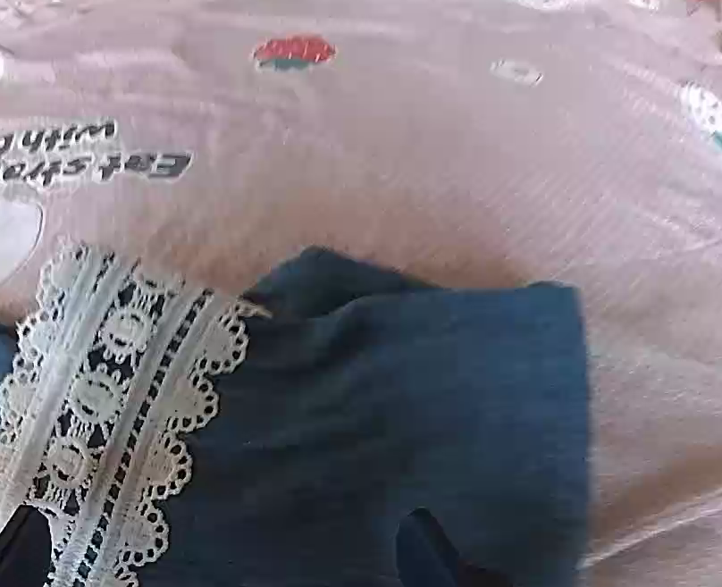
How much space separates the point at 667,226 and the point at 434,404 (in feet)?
0.563

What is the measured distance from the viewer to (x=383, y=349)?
0.152 m

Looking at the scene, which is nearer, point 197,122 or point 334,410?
point 334,410

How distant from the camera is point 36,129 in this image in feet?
1.003

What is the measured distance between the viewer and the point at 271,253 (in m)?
0.222

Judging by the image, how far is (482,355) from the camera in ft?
0.492

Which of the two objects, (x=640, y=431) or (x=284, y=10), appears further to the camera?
(x=284, y=10)

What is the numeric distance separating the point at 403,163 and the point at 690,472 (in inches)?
7.19

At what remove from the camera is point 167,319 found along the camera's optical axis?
0.486 ft

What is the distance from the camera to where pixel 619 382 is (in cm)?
17.7

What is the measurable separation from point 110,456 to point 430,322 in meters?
0.096

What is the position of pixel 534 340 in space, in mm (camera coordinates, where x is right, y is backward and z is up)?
(50, -152, -12)

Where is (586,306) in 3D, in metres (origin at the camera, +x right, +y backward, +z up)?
(0.089, -0.203, -0.002)

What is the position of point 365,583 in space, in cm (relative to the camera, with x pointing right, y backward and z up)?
(0.4, -11.8, -6.8)

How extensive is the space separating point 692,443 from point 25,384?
0.711 feet

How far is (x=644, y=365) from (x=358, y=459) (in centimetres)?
11.7

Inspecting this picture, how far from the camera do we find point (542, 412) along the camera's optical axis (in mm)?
141

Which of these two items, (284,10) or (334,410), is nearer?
(334,410)

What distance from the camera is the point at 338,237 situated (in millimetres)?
227

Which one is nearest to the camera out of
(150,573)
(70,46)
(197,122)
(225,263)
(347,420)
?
(150,573)

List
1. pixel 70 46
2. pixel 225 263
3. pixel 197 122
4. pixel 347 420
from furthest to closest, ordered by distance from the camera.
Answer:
pixel 70 46, pixel 197 122, pixel 225 263, pixel 347 420

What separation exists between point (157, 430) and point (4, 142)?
28.2 centimetres

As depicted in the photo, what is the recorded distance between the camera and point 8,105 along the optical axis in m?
0.337
